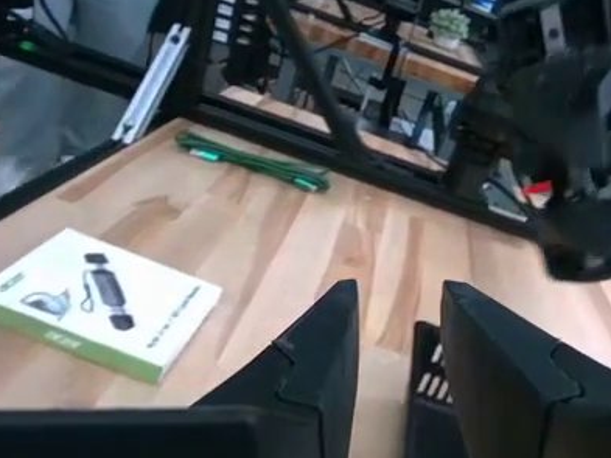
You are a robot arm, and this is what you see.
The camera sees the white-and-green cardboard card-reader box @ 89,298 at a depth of 302 millimeters.
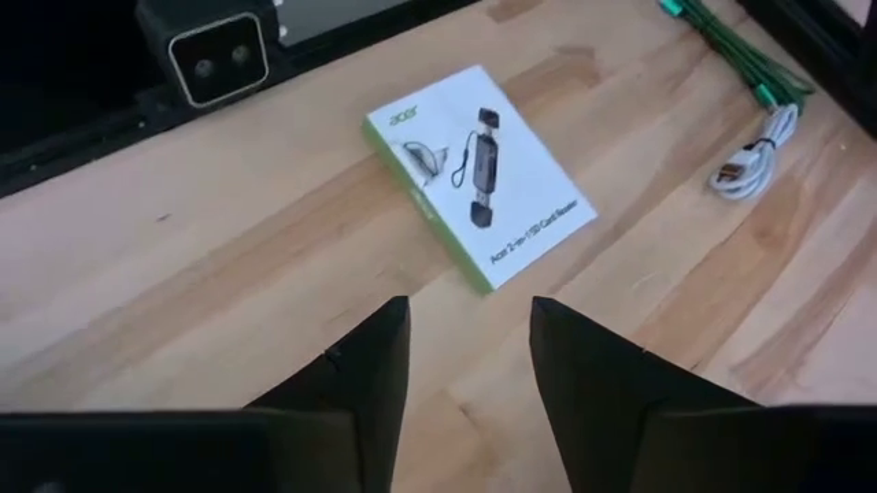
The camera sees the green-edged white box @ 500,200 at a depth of 240 millimeters.
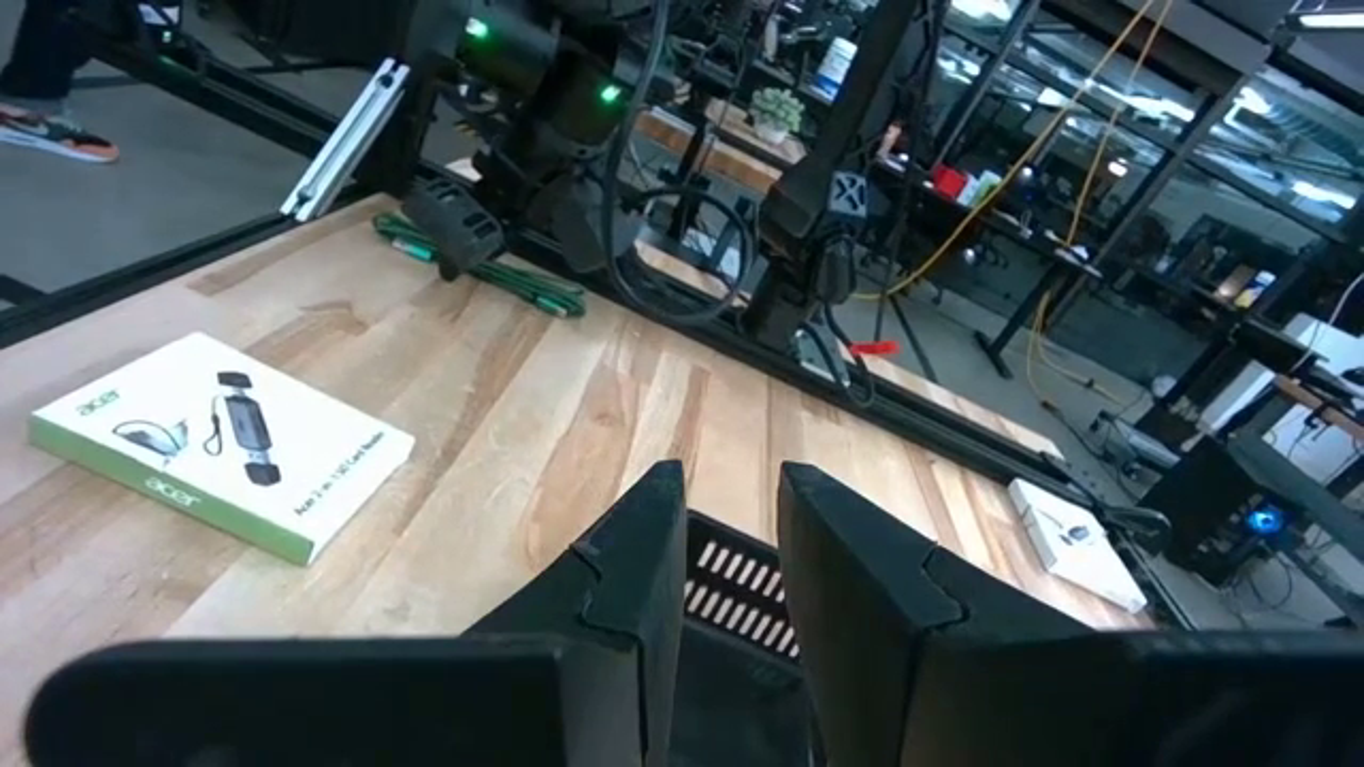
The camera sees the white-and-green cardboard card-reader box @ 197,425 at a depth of 287 millimeters.
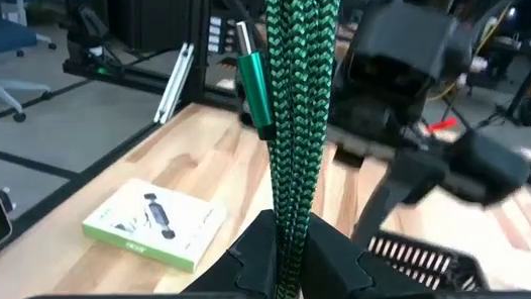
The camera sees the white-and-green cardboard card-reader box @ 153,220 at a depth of 324 millimeters.
